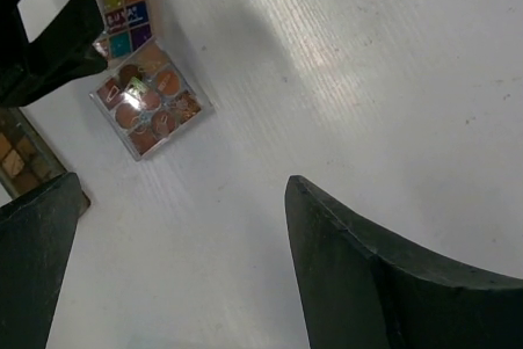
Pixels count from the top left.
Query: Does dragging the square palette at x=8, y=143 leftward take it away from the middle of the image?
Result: Yes.
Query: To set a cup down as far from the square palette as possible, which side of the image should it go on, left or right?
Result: Right.
